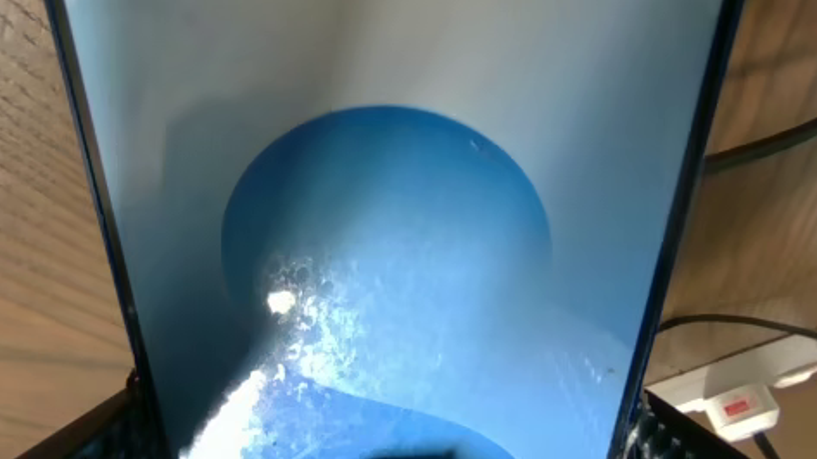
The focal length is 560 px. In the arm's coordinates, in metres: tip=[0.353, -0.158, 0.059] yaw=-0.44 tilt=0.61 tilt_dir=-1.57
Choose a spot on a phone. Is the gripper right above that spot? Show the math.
Phone: pixel (392, 92)
Where the gripper would land: (385, 419)
Gap right in the image ≈ 0.007 m
Gap up in the image ≈ 0.052 m
Image right, in the arm's axes = (cos(yaw), sin(yaw)) = (cos(-0.44), sin(-0.44)) = (0.905, -0.426)
Image up, in the arm's axes = (-sin(yaw), cos(yaw)) = (0.426, 0.905)
Move = gap right × image right + gap up × image up = 0.007 × (0.905, -0.426) + 0.052 × (0.426, 0.905) = (0.028, 0.044) m
New position = tip + move = (0.353, -0.158) + (0.028, 0.044) = (0.381, -0.114) m
Length of the move = √(0.028² + 0.044²) = 0.052 m
Lined up (within 0.02 m)? 0.052 ≥ 0.02, so no
